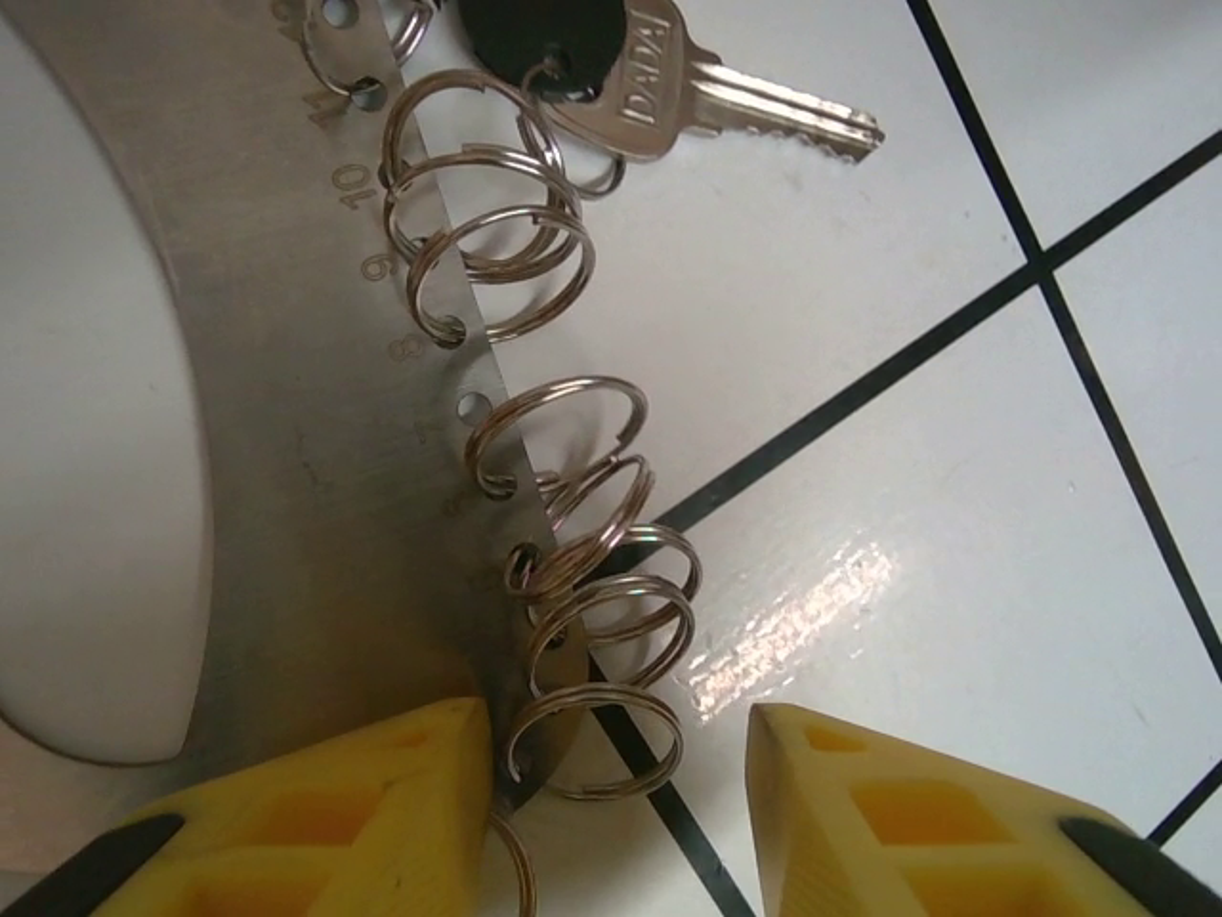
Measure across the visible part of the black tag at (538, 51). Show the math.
Physical span: about 2.0 cm
Opposite edges: (470, 51), (619, 51)
Apparent span = 619 - 470 = 149 px
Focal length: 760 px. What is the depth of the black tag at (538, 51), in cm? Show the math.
Depth = focal length * physical span / apparent span = 760 * 2.0 / 149 = 10.2 cm
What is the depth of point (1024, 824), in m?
0.06
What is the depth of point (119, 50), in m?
0.09
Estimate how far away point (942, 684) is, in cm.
12.2
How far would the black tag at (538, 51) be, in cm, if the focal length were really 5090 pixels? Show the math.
Depth = focal length * physical span / apparent span = 5090 * 2.0 / 149 = 68.3 cm
